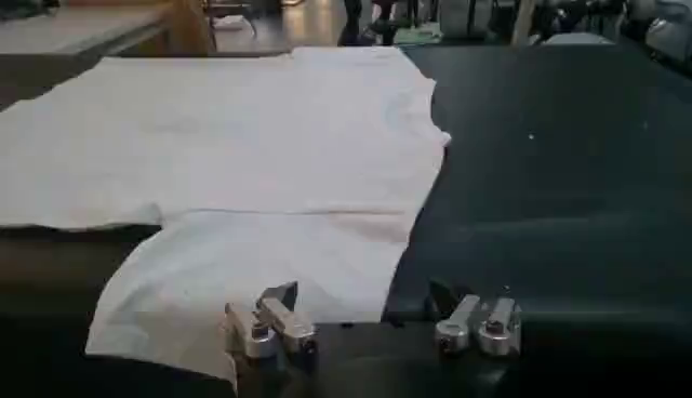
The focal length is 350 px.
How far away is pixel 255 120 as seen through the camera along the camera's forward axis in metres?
0.45

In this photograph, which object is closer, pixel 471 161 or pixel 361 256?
pixel 361 256

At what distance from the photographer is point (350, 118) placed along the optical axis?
17.22 inches

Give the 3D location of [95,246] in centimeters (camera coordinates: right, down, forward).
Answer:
(-20.1, 3.3, 27.8)

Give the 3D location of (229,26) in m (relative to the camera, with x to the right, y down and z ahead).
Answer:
(-1.462, -2.182, 4.309)

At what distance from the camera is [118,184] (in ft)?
1.14

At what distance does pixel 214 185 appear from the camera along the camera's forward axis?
0.34m

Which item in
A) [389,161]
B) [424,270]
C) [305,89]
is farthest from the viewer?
[305,89]

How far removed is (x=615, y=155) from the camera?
367 mm

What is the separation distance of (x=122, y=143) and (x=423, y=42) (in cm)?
143.6

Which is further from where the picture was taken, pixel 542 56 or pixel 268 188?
pixel 542 56

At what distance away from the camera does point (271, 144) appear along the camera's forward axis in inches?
15.66

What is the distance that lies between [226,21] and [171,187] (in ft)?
16.37

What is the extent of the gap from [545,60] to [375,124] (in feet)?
1.24

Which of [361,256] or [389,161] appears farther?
[389,161]

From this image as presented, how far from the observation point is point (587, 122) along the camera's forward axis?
1.394 ft

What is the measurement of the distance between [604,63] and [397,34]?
44.98 inches

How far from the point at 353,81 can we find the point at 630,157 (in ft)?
1.18

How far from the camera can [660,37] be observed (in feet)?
4.47

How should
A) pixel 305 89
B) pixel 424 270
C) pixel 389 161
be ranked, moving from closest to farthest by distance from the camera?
pixel 424 270
pixel 389 161
pixel 305 89

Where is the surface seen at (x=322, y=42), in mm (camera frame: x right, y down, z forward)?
(-270, -1681, 3669)

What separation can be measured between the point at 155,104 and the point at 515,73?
0.54 m

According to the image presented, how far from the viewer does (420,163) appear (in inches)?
13.91
